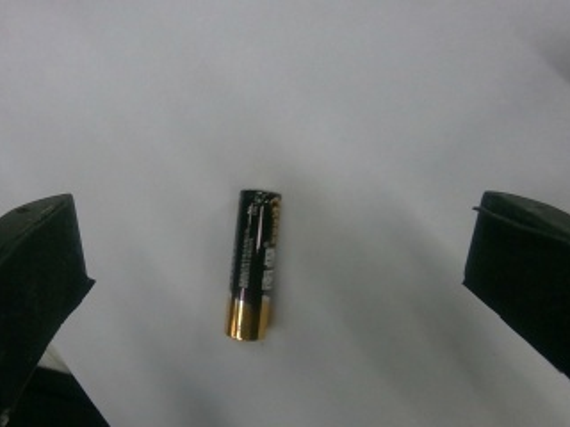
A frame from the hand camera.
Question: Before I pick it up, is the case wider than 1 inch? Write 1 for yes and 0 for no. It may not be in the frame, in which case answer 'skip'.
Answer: skip

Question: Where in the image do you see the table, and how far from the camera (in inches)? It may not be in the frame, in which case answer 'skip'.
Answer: (366, 98), 5.1 inches

